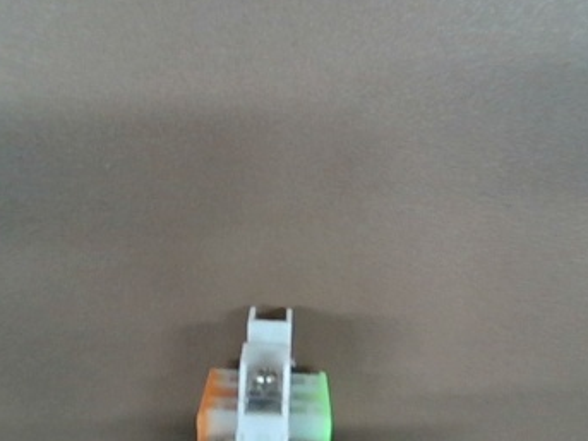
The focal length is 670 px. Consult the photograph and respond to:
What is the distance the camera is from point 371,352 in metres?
0.170

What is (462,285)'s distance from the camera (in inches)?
6.51

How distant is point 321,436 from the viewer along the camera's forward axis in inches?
5.75

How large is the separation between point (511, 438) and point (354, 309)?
5.7cm

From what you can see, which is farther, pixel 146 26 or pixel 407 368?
pixel 407 368

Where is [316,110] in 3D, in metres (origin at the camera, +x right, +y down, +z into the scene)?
(0.005, -0.025, 0.155)

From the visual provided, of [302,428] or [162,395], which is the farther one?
[162,395]

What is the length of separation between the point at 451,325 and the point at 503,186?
0.037 metres

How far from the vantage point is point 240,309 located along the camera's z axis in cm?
16.7

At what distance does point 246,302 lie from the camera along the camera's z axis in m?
0.166

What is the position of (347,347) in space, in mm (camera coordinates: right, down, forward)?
(14, 33, 169)

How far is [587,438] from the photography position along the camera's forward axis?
176mm

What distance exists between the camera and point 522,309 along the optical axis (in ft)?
0.548

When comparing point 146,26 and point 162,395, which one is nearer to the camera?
point 146,26

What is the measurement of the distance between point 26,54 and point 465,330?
124mm

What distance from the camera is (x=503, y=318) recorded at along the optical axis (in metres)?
0.168

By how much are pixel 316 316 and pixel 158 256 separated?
0.138 feet

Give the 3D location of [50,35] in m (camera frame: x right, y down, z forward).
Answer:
(-0.055, -0.042, 0.150)

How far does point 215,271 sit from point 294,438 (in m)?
0.045

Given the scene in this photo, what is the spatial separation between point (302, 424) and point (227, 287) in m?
0.039

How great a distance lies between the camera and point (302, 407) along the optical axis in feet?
0.491
